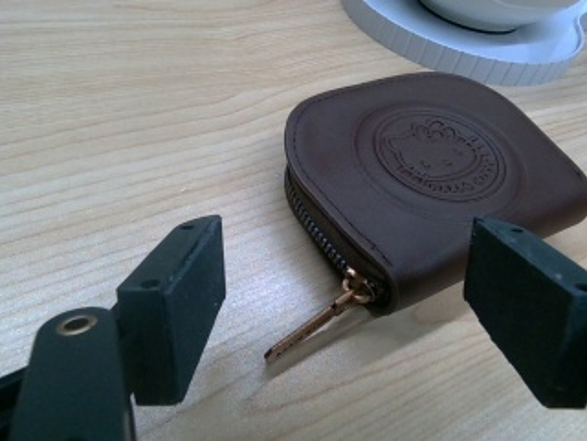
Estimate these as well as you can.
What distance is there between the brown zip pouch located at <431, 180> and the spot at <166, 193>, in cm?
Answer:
approx. 9.6 cm
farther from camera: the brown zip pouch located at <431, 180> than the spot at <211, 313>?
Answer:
yes
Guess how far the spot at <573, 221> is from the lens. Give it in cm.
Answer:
approx. 14.7 cm
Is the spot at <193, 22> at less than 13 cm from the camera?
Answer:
no
